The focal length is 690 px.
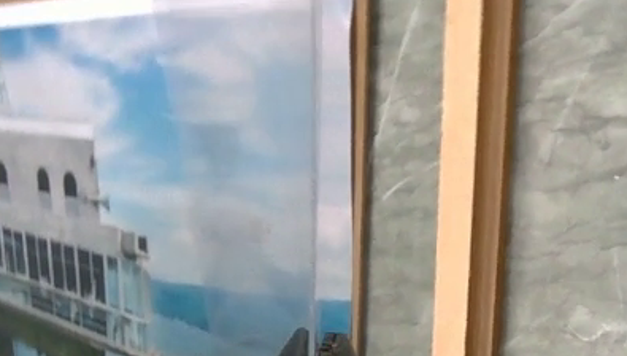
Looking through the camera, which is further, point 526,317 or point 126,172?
point 126,172

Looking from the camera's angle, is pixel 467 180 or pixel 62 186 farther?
pixel 62 186

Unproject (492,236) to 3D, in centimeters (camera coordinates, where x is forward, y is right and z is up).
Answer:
(26.1, 6.9, -2.2)

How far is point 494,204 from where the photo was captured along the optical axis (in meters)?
0.259

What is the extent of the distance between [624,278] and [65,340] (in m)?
0.403

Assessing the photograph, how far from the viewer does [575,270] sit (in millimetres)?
248

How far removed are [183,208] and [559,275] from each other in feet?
0.715

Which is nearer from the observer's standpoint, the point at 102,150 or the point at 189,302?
the point at 189,302

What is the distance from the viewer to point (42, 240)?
19.99 inches

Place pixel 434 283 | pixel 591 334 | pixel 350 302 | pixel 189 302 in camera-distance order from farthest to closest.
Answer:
pixel 189 302 → pixel 350 302 → pixel 434 283 → pixel 591 334

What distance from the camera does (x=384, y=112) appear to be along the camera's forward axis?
0.986 feet

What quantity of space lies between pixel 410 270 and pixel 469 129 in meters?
0.076

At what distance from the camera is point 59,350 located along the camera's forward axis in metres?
0.508

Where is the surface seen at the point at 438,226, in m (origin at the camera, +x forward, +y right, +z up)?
(0.263, 0.048, -0.019)

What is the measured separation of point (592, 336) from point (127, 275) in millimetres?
294

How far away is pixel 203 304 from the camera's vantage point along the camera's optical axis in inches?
15.34

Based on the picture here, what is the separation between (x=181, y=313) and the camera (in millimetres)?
405

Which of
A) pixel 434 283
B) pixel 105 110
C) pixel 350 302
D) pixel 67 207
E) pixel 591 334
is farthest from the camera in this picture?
pixel 67 207

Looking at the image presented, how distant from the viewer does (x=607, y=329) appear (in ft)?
0.792

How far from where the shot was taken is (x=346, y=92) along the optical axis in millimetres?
305

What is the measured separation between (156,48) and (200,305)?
145mm

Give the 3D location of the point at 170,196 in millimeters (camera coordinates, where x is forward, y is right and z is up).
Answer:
(400, -81, -11)

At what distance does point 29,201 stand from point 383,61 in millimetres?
326
